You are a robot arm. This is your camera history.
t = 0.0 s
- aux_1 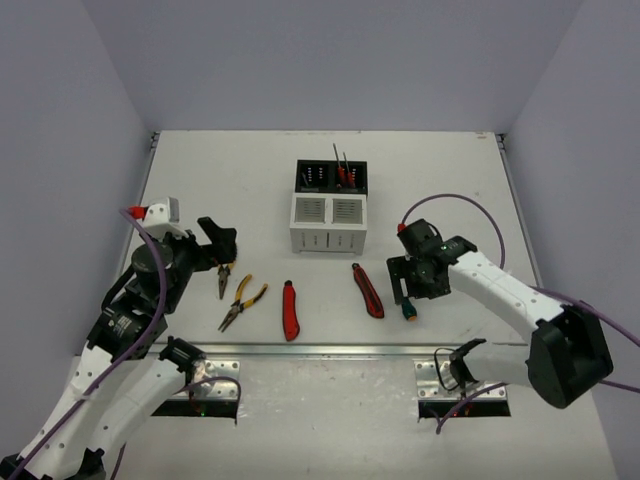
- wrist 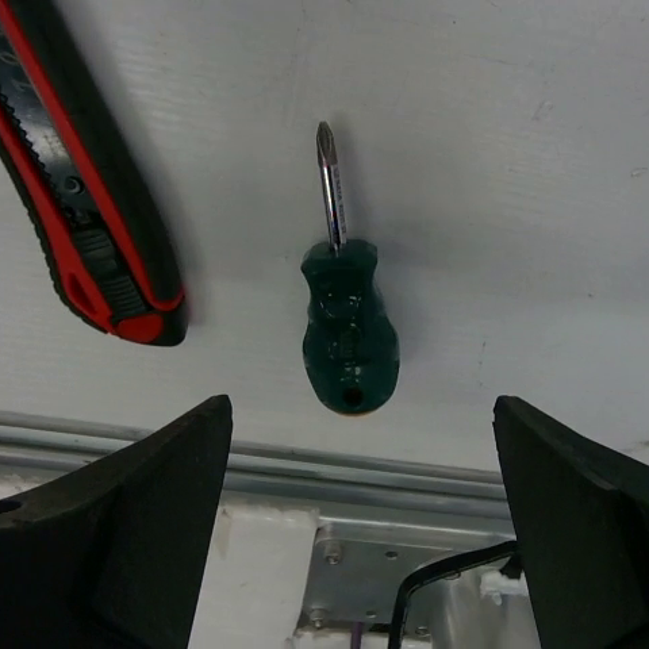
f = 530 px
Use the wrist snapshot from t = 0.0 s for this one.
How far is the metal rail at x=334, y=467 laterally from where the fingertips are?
left 1.3 cm
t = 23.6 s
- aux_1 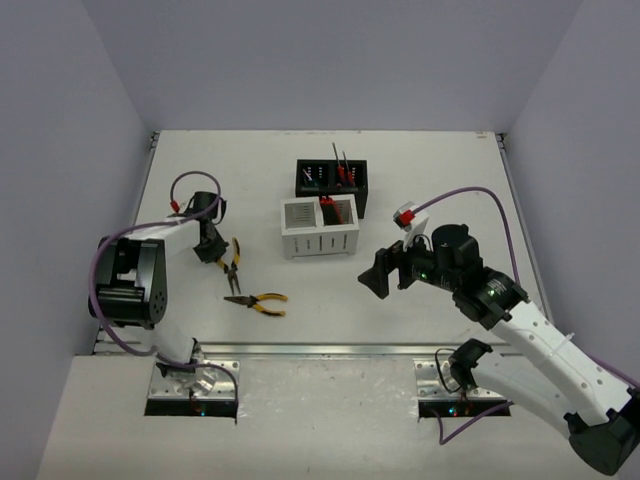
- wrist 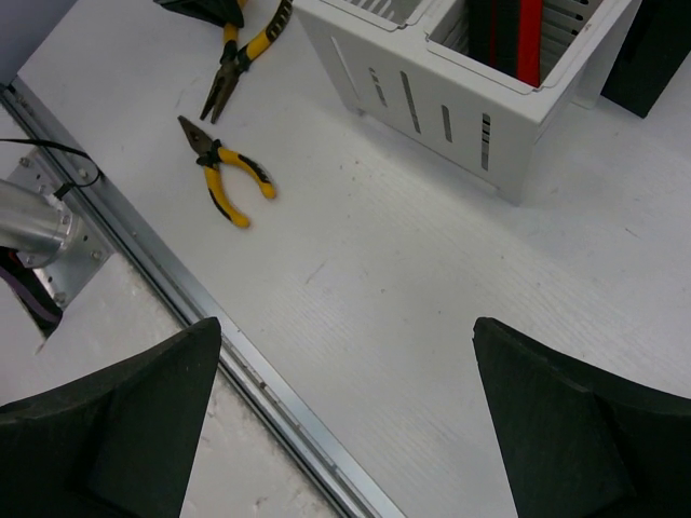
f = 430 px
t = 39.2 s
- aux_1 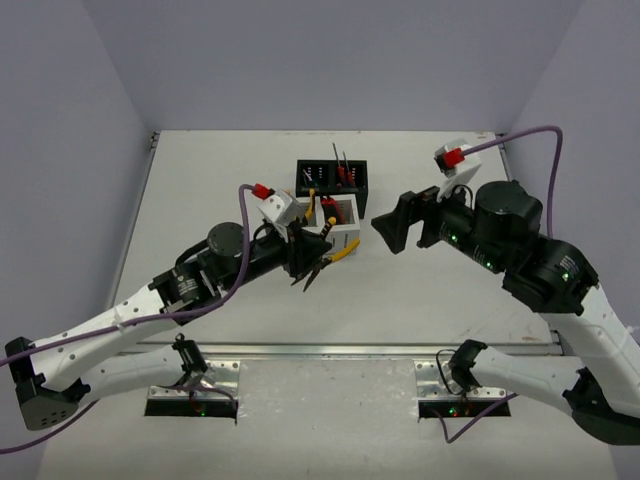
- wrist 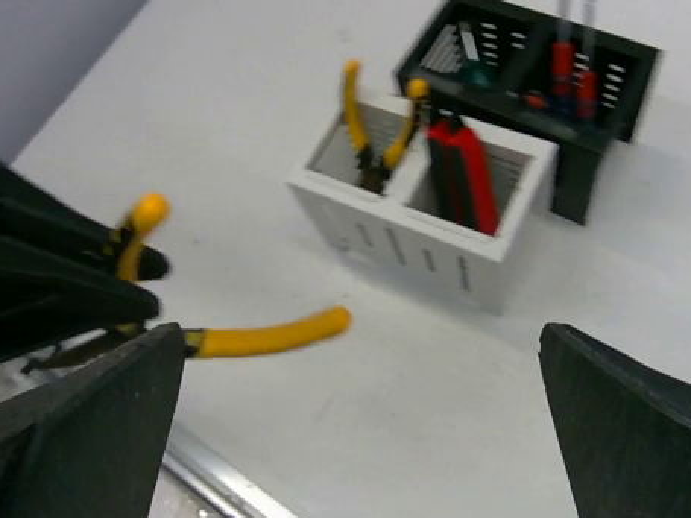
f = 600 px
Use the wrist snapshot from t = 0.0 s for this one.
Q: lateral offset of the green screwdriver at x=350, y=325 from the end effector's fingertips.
left 0.3 cm
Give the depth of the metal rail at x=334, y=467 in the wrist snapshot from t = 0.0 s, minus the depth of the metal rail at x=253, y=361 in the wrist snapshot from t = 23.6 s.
-13.1 cm
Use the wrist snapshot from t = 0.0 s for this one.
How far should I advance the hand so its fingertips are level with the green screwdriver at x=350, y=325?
3.0 cm
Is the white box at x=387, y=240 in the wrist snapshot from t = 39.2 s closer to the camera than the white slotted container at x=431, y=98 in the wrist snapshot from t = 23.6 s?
nope
